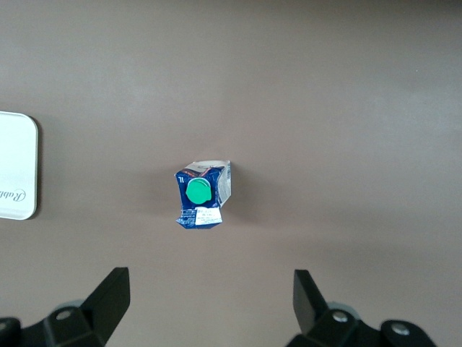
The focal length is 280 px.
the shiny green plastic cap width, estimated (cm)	3.4
